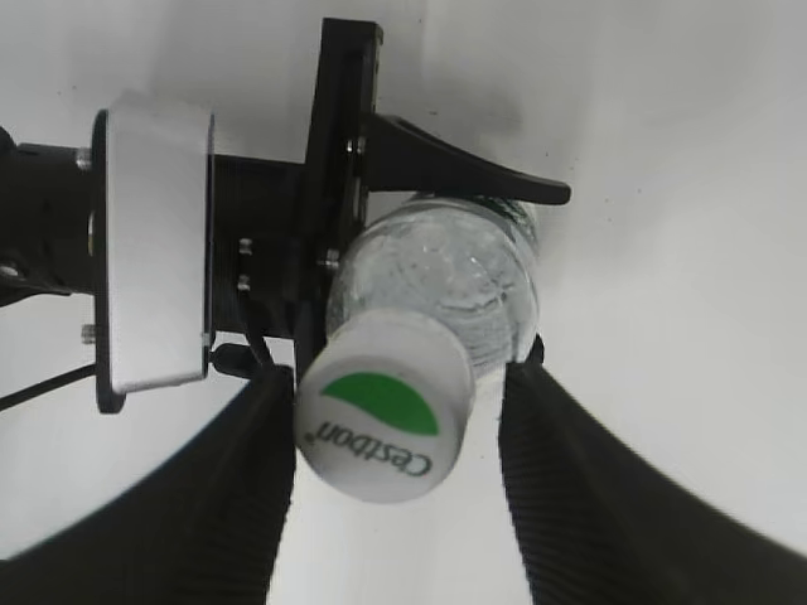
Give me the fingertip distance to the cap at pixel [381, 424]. 2.2cm
